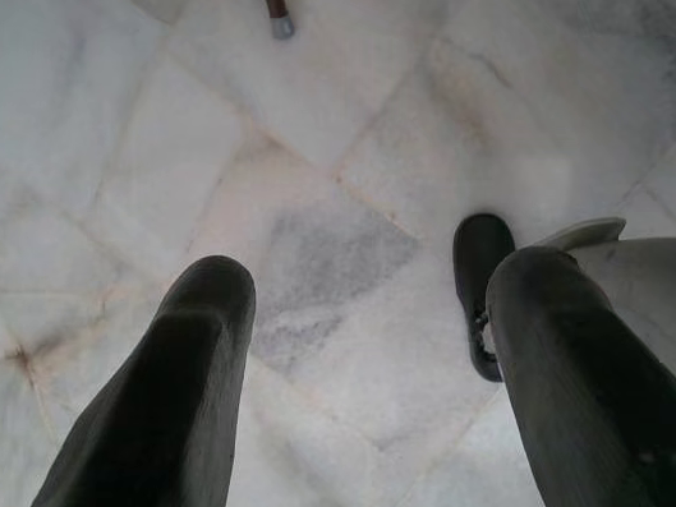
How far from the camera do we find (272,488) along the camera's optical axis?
2.186ft

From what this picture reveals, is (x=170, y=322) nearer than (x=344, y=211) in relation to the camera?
Yes

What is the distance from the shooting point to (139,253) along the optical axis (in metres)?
0.657

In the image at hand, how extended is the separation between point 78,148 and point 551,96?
22.40 inches

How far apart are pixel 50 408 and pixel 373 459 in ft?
1.468

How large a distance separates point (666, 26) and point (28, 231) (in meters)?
0.796

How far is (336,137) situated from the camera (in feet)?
1.983

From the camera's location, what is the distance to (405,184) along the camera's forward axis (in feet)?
1.968

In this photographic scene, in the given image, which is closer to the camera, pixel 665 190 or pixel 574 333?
pixel 574 333

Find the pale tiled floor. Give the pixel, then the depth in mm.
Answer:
(308, 160), 611 mm

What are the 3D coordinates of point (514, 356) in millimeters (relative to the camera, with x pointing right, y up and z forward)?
(30, -18, 89)

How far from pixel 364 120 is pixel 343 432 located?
378mm

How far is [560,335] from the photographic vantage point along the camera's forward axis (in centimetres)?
7.4

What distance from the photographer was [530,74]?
573 millimetres

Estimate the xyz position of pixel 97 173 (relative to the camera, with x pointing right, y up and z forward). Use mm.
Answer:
(-302, 101, 654)

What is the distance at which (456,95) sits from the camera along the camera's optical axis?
0.584m

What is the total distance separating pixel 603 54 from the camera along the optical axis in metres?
0.562

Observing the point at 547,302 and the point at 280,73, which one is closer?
the point at 547,302
